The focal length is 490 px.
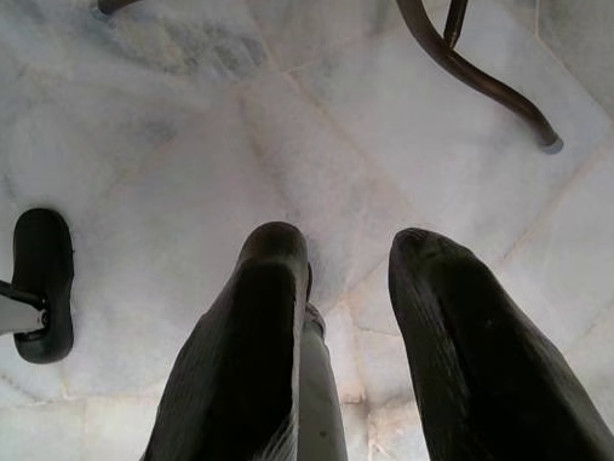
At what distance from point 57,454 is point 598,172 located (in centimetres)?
79.9

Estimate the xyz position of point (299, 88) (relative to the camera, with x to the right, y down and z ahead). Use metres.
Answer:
(-0.009, -0.189, 0.648)

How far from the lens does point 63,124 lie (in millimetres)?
638

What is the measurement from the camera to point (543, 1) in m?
0.67

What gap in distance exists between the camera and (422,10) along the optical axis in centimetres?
44.9

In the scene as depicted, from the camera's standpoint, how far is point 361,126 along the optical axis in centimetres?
65.0

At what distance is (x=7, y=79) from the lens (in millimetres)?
638

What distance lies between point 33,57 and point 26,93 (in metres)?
0.05

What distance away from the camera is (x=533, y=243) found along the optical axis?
2.164ft

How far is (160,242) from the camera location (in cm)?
63.7

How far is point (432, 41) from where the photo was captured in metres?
0.49

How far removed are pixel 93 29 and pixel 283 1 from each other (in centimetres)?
25.8

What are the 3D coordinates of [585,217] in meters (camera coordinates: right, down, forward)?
(0.376, -0.018, 0.664)

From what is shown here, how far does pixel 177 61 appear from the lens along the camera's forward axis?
644 mm

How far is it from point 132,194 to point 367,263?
0.32 metres

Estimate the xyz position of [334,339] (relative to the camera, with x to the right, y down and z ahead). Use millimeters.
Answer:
(36, 140, 641)

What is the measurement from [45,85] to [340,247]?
17.62 inches

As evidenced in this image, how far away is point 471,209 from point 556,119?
175 mm
